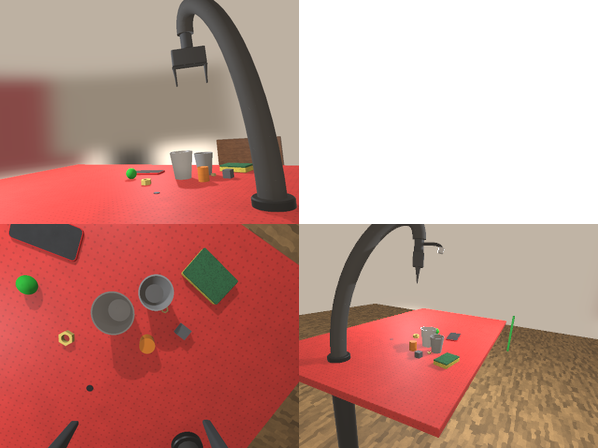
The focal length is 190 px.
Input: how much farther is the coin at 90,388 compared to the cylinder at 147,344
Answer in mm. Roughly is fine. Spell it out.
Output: sixty-nine millimetres
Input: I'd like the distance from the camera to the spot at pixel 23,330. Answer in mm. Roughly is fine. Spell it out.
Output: four hundred seventy-one millimetres
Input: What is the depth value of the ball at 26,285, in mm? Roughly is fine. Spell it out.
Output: four hundred ten millimetres
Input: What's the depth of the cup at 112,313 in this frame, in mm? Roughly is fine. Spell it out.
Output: four hundred sixty-two millimetres
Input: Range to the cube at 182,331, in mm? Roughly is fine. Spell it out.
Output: four hundred fifty millimetres
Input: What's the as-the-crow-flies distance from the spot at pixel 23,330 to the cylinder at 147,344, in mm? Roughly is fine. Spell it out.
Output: three hundred thirteen millimetres
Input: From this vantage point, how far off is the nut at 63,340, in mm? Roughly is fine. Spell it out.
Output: four hundred sixty-eight millimetres
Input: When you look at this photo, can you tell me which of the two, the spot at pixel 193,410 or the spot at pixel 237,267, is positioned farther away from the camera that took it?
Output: the spot at pixel 193,410
